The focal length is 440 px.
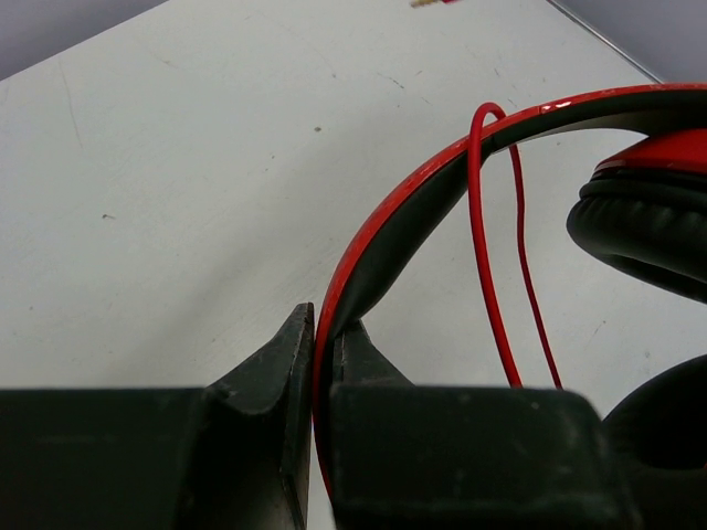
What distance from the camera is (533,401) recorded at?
33mm

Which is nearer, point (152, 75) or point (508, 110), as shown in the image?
point (152, 75)

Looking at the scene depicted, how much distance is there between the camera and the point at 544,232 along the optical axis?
0.429 meters

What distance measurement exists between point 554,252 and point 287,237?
0.259m

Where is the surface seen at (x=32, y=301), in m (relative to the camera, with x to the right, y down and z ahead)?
(-0.234, 0.025, 0.322)

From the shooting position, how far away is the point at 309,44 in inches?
18.23

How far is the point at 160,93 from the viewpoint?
16.02 inches

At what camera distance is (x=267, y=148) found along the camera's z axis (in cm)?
40.7

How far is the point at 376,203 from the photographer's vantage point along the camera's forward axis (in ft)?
1.333

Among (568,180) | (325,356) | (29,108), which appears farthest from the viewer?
(568,180)

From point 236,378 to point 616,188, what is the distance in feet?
0.393

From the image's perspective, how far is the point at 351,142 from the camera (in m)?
0.426

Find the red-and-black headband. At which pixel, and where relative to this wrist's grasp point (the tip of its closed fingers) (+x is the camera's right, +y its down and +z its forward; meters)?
(442, 188), offset (0.032, -0.039, -0.031)

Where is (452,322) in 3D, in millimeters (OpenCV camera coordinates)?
(93, 47, 377)

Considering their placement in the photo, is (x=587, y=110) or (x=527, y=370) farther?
(x=527, y=370)

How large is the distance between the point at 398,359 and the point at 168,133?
28.7 cm

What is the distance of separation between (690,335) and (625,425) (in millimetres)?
368

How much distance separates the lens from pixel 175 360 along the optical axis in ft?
1.068
